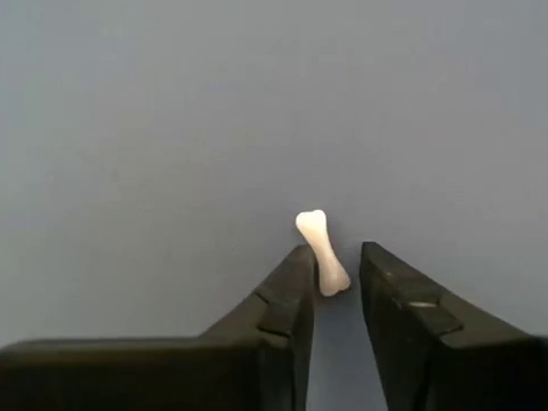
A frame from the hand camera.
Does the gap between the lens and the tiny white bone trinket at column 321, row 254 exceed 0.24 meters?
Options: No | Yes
No
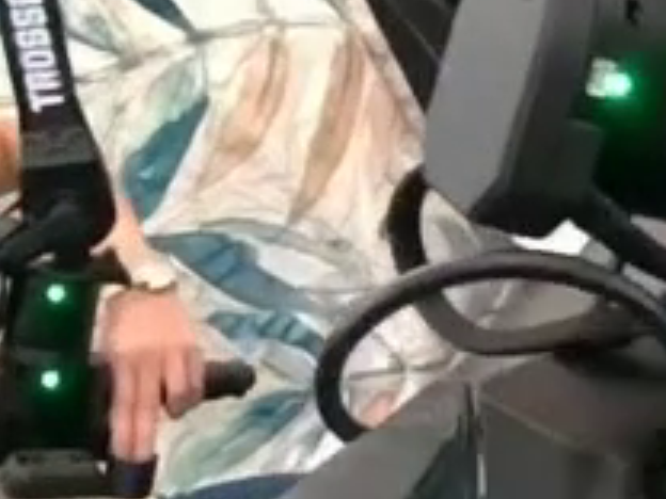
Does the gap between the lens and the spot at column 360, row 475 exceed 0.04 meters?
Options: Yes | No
Yes
